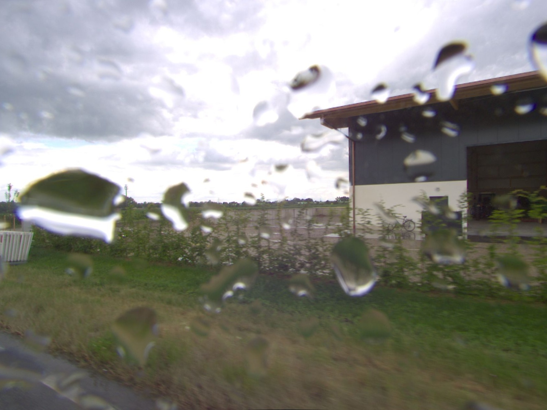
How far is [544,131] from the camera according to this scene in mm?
17852

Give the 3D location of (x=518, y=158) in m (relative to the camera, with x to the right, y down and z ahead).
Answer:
(26.95, -4.91, 36.06)

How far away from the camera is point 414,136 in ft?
70.9

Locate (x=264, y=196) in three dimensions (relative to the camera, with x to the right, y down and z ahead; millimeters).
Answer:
(-228, -214, 8537)

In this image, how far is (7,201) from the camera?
78.6 ft

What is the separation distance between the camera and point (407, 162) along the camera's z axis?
21.8 metres

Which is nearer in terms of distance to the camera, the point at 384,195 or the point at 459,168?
the point at 459,168

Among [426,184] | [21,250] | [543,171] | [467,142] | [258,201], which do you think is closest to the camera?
[258,201]

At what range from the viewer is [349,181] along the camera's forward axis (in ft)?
78.9

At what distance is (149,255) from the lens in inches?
433

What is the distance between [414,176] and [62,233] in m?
19.7

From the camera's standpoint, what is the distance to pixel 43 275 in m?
8.96

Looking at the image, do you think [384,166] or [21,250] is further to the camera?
[384,166]

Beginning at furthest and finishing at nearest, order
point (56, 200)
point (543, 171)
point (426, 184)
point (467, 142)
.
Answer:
point (543, 171)
point (426, 184)
point (467, 142)
point (56, 200)

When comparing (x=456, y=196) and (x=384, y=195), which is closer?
(x=456, y=196)

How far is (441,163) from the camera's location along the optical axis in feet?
67.9

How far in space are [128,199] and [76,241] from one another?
3.66 meters

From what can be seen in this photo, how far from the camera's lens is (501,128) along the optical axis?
1887 cm

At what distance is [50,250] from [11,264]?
187cm

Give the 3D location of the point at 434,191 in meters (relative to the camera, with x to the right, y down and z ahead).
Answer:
(10.20, -0.85, 20.98)

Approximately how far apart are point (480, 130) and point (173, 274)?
19202mm

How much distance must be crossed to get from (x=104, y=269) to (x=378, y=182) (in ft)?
58.9

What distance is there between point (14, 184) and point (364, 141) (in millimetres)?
24797
